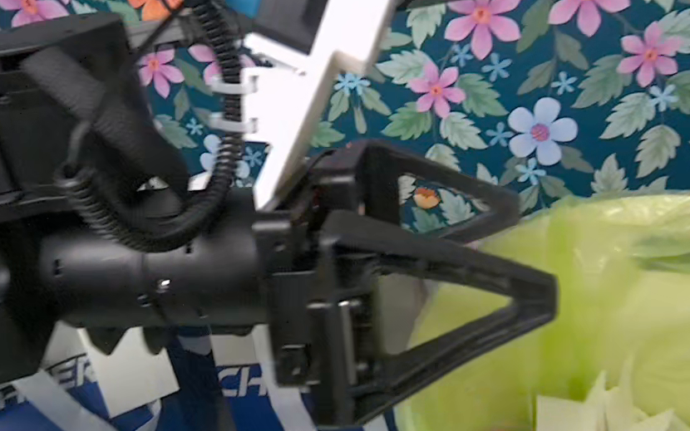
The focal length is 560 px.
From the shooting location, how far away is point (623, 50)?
62.8cm

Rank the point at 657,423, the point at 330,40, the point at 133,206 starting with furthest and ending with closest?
the point at 657,423
the point at 133,206
the point at 330,40

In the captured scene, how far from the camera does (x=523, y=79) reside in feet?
2.26

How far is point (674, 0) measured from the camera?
58.5 cm

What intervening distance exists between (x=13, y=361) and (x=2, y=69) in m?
0.10

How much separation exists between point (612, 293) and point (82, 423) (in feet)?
1.68

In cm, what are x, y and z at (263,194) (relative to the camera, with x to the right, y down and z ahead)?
(-3.0, -0.8, 20.9)

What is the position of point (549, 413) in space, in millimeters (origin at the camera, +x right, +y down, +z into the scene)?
(147, 132, 398)

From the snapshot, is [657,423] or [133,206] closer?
[133,206]

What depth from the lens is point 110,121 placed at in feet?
0.66

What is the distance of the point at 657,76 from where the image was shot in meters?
0.63

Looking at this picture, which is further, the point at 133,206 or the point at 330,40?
the point at 133,206

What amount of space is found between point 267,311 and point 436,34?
1.938 ft

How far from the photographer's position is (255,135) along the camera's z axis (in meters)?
0.20

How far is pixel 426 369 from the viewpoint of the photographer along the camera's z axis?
0.594 ft

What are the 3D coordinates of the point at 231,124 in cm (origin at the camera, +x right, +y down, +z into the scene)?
(-4.0, -3.1, 20.2)

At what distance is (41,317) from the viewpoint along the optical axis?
22.1 centimetres

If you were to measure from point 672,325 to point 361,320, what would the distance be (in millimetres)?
286

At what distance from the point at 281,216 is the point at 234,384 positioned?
1.168 feet

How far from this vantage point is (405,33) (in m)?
0.72

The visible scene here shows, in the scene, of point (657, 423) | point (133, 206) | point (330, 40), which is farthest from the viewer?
point (657, 423)

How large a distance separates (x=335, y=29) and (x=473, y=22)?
0.54 meters

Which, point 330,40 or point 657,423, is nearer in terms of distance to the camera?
point 330,40
